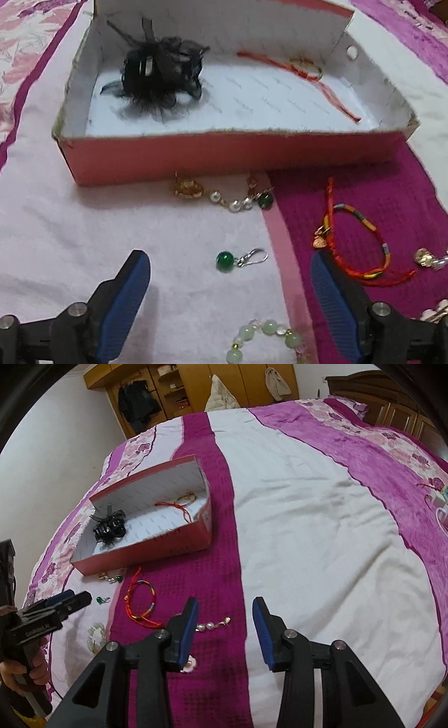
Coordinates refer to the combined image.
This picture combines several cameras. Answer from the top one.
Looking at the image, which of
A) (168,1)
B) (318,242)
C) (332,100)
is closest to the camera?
(318,242)

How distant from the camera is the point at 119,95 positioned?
20.5 cm

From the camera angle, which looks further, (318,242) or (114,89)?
(114,89)

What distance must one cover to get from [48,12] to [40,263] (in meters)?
0.403

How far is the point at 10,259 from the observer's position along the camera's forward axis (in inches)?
4.66

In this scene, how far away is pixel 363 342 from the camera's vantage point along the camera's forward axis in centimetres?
5.7

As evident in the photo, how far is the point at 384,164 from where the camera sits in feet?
0.689

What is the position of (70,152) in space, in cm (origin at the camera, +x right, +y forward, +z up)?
(-8.3, 12.8, 1.6)

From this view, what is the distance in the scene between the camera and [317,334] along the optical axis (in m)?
0.124

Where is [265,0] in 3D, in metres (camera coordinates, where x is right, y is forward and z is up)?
(0.040, 0.217, 0.179)

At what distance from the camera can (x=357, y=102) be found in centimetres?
25.8

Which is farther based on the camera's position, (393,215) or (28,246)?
(393,215)

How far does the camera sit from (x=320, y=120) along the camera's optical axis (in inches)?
8.91

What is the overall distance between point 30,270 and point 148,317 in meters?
0.075

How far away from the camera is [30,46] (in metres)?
0.233

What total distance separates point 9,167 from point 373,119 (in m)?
0.332

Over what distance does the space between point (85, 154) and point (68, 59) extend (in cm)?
17.5
